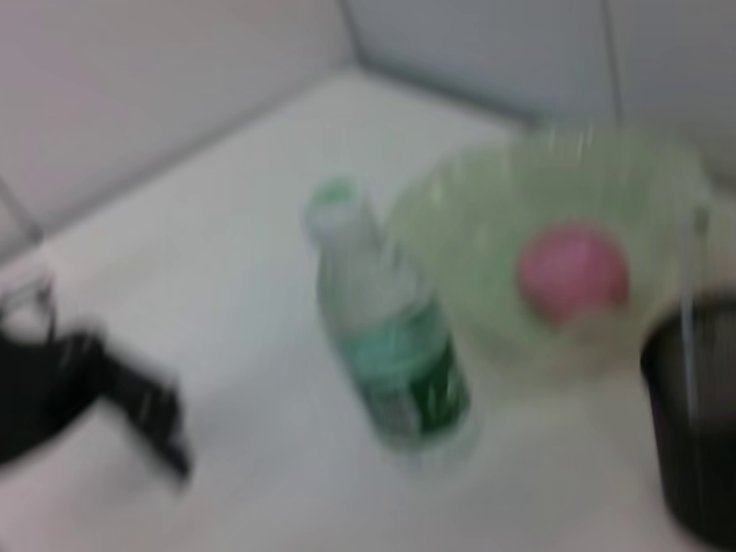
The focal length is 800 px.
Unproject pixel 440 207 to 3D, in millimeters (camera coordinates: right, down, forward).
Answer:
(52, -50, 579)

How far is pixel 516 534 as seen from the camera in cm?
40.2

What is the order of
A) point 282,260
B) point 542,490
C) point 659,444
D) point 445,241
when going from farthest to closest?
point 282,260, point 445,241, point 542,490, point 659,444

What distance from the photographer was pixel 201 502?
483 millimetres

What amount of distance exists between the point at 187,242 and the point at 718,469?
517 millimetres

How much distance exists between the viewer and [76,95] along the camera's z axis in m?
0.789

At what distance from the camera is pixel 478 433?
45.6cm

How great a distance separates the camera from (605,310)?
0.424 m

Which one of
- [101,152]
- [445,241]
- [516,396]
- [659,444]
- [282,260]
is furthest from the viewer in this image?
[101,152]

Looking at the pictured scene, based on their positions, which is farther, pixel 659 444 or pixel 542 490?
pixel 542 490

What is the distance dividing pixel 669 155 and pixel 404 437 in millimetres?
257

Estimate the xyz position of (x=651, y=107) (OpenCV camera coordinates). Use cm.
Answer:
(20.6, -12.2, 58.1)

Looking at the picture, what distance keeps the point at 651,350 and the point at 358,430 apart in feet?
0.675

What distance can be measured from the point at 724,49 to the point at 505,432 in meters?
0.276

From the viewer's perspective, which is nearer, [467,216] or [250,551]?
[250,551]

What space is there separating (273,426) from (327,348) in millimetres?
70

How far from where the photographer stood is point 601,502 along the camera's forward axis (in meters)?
0.401

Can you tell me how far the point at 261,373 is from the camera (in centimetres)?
55.5

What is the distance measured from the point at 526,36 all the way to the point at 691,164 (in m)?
0.211

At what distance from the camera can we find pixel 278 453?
0.493 meters

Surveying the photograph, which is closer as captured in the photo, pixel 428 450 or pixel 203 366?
pixel 428 450

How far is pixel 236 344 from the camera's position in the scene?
58.8cm

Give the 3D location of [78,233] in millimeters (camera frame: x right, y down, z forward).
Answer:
(-282, -41, 796)
